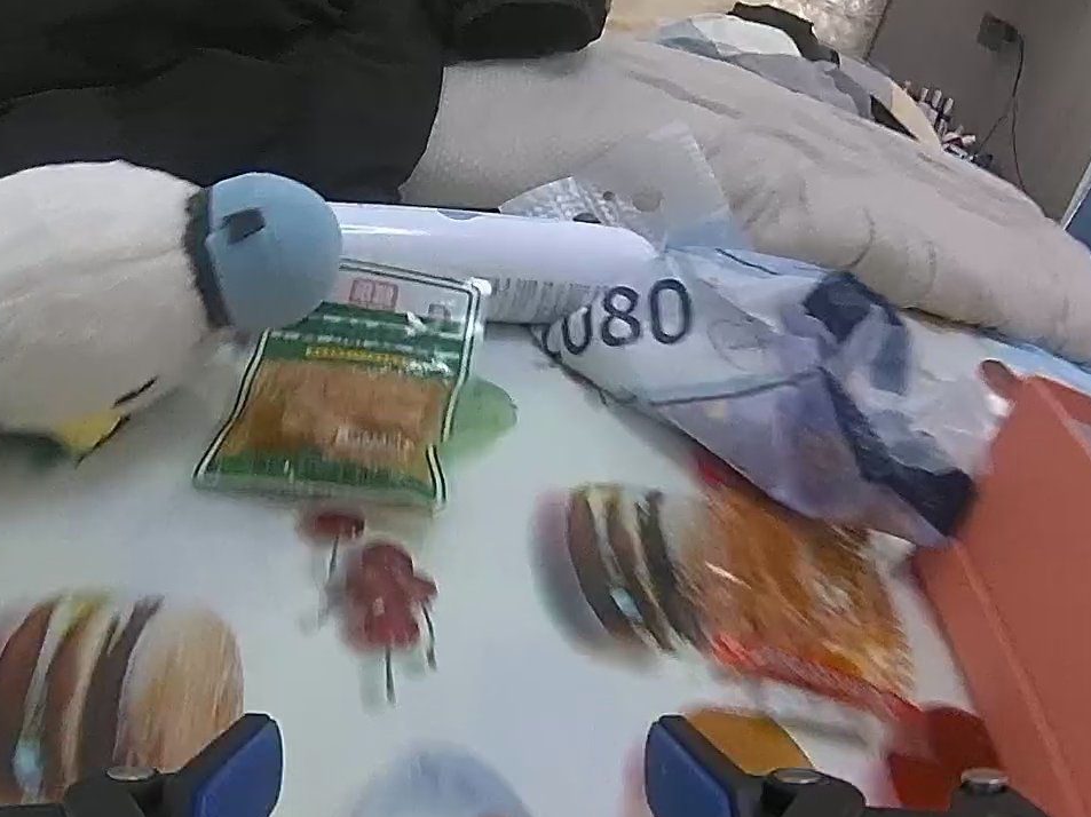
Prompt: With col = 1 - int(2 * x / width), which index would the plush penguin get, column 1 or column 0?
Response: column 1

Prompt: Picture this frame reflected across its vertical center line. On which side of the white tube, right or left, does the green snack packet at column 349, row 401 land?
Response: right

Prompt: If this photo were turned upside down, which would then appear higher in it: the white tube or the green snack packet at column 349, row 401?
Response: the green snack packet

Prompt: If the camera pans steadily, which direction, left or right, makes the plush penguin drop out of view soonest?
Response: right

Prompt: After rotating the image 360 degrees, is the white tube on the right or left of the green snack packet at column 349, row 401?
Response: right

Prompt: Moving at the same steady speed straight from the camera, which could the gripper reach last, the plush penguin or the white tube?
Response: the white tube

